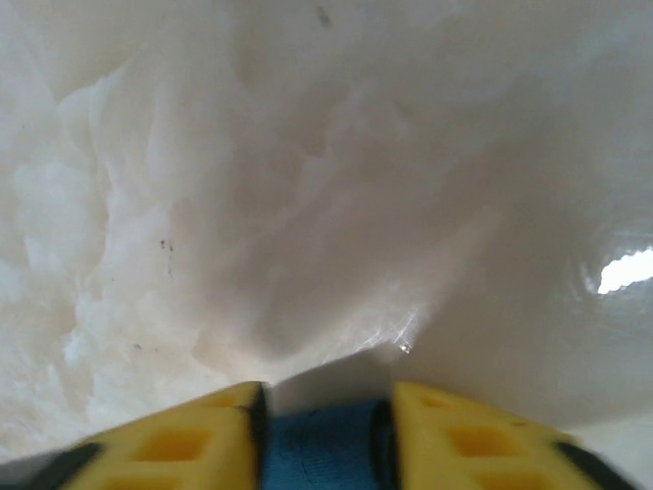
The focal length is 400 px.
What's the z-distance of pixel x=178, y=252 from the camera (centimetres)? Roughly 9.6 cm
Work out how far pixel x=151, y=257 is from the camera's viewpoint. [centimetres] Roughly 10.0 cm
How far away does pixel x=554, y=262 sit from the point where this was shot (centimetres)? Roughly 7.0 cm
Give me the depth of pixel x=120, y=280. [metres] Roughly 0.106 m
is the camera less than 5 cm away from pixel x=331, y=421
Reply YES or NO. NO
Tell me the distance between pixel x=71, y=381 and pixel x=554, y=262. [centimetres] Roughly 14.9 cm
